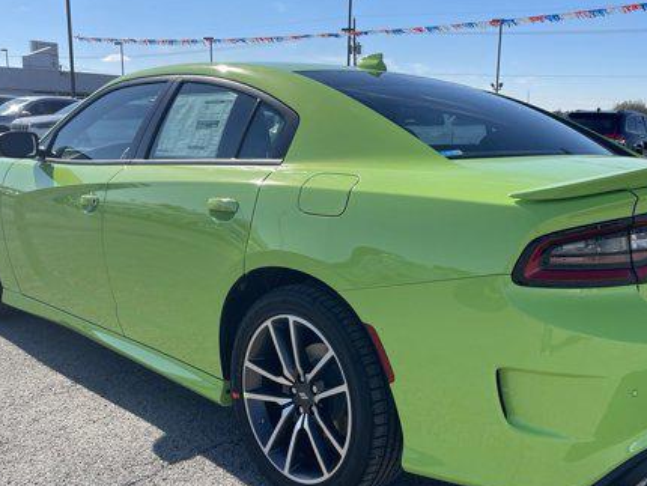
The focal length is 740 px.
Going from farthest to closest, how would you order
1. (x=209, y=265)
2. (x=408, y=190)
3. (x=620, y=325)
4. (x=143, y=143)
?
(x=143, y=143) > (x=209, y=265) > (x=408, y=190) > (x=620, y=325)

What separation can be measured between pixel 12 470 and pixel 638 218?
2446mm

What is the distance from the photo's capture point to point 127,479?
9.25 ft

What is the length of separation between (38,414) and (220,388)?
1049 millimetres

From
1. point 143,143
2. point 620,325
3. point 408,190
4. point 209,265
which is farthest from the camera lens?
point 143,143

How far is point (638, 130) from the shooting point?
17054 millimetres

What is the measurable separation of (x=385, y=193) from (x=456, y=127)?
2.28 feet

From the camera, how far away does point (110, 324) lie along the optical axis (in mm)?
3494

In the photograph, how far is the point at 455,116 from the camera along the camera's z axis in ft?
9.56

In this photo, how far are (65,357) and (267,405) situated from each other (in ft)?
6.23

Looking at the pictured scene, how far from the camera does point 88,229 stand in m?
3.50

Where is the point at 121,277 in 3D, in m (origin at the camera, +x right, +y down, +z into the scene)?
(-0.88, 0.15, 3.31)

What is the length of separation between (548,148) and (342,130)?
859 millimetres

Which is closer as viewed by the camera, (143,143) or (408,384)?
(408,384)

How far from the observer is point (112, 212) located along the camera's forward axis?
3321 millimetres

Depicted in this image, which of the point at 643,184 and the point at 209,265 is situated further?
the point at 209,265

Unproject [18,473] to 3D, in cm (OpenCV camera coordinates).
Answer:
(-116, 88, 288)

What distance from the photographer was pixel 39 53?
64508mm

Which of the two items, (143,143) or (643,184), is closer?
(643,184)

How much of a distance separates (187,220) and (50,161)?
4.79 feet

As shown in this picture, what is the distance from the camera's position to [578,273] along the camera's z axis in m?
1.91

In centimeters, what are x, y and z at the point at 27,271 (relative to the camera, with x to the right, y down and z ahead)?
(-159, 16, 414)

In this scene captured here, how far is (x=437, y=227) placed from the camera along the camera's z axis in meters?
2.09
